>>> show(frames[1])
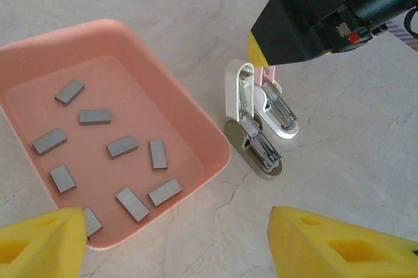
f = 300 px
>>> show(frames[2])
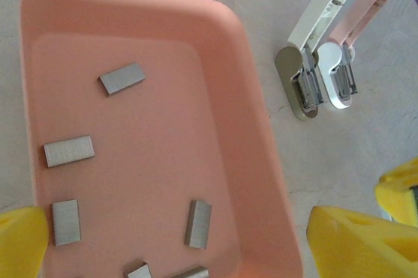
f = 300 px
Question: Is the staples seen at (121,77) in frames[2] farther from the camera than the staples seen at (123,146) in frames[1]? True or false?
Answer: False.

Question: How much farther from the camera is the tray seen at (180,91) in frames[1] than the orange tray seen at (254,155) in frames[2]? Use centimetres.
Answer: 7 centimeters.

